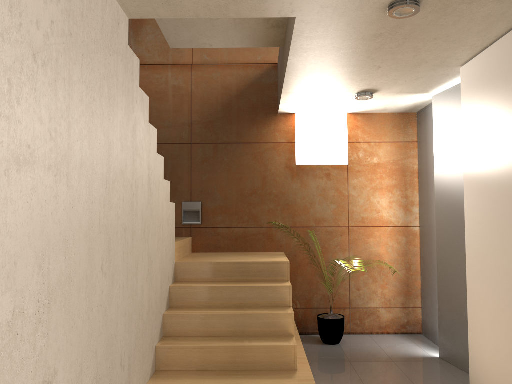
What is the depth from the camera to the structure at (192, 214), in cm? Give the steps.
Opposite edges: (191, 201), (191, 224)
True size across the line of sight ≈ 26.1 cm
Apparent size = 224 - 201 = 23 px
Focal length ≈ 440 px
Depth = focal length · true size / apparent size = 440 · 26.1 / 23 = 499.3 cm
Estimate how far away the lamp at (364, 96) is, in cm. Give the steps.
Opposite edges: (355, 96), (373, 95)
True size across the line of sight ≈ 17.3 cm
Apparent size = √((373 - 355)² + (96 - 95)²) = 18 px
Depth = focal length · true size / apparent size = 440 · 17.3 / 18 = 422.9 cm
